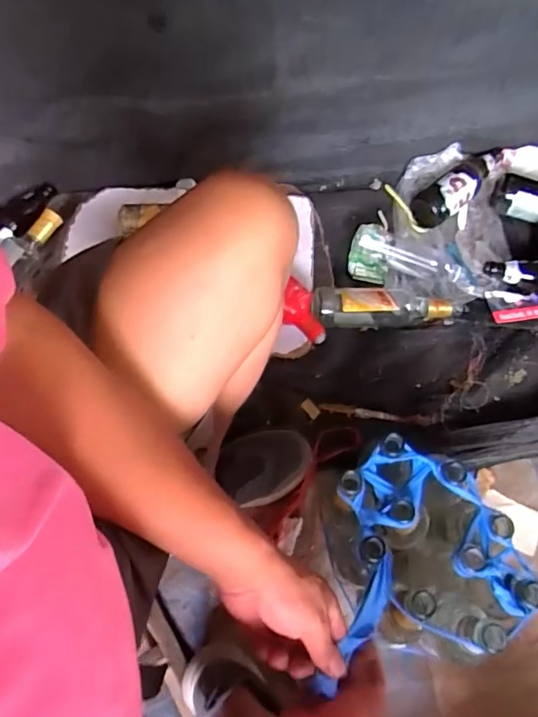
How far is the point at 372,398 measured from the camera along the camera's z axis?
0.88 m

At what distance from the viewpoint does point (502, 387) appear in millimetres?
884

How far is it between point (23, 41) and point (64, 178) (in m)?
0.26

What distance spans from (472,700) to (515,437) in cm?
37.3

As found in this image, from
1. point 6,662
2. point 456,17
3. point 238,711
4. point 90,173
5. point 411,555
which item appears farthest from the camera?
point 90,173

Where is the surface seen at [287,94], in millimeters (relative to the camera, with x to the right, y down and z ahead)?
(31, -435, 851)

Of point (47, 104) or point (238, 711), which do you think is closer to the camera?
point (238, 711)

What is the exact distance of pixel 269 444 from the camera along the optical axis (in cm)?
80.0

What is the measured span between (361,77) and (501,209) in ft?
1.29

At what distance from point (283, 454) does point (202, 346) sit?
1.350 ft

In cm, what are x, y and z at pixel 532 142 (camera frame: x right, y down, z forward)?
(51.7, -42.3, 101.4)

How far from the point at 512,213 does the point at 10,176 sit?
0.94m

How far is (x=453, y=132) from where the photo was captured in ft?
3.17

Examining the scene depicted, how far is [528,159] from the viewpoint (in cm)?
102.6

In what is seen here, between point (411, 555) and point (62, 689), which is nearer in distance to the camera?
point (62, 689)

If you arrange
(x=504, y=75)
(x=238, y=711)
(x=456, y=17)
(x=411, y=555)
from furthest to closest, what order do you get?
(x=504, y=75)
(x=456, y=17)
(x=411, y=555)
(x=238, y=711)

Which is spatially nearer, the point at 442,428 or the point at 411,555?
the point at 411,555

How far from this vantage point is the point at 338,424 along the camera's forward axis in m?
0.85

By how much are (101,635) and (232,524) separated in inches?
6.15

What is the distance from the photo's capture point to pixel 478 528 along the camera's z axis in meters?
0.55

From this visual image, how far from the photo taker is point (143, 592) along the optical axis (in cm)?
43.7

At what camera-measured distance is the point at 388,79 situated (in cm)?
84.5

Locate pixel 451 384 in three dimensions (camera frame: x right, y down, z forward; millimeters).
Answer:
(310, 44, 880)
